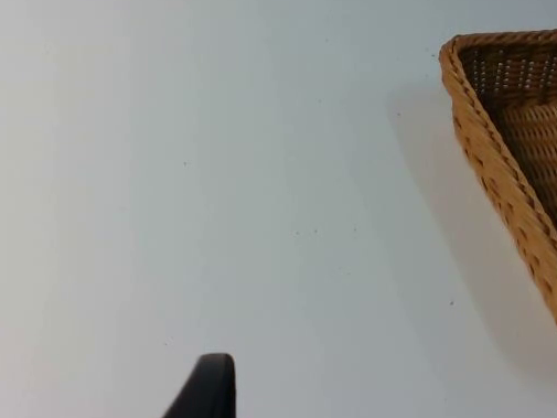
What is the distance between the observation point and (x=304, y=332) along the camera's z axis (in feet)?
1.496

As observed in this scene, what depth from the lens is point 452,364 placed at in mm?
450

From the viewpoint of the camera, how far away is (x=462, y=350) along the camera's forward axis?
18.02 inches

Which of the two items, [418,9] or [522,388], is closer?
[522,388]

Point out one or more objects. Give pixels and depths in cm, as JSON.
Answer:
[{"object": "basket", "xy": [542, 162], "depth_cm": 57.0}]

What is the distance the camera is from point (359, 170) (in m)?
0.562

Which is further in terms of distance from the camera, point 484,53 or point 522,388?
point 484,53

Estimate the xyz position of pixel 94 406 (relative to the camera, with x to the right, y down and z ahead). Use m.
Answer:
(-0.112, 0.120, 0.411)

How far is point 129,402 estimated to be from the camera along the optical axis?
0.414m

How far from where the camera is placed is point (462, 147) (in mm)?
584

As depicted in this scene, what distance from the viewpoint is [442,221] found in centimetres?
53.2

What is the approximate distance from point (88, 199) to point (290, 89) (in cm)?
21.6

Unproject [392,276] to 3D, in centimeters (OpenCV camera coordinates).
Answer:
(8.2, 4.9, 49.3)

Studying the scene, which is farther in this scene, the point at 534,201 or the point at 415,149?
the point at 415,149

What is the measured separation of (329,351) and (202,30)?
1.217ft

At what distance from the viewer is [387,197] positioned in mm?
543

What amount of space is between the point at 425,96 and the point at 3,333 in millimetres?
413

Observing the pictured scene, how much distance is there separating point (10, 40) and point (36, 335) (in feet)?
1.084
